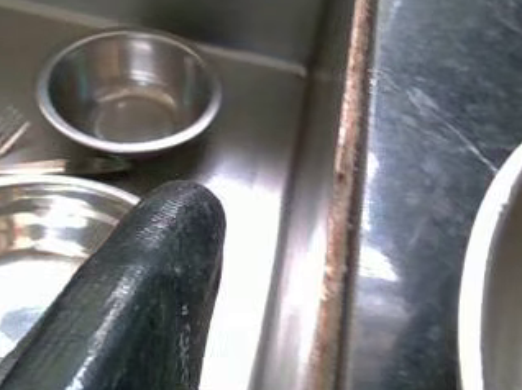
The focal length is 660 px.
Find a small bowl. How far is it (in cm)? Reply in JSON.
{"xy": [127, 92], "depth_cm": 46.3}
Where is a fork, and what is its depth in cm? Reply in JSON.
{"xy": [7, 130], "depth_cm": 43.4}
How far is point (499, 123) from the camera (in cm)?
19.6
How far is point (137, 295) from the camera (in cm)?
6.8
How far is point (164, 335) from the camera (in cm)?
7.1
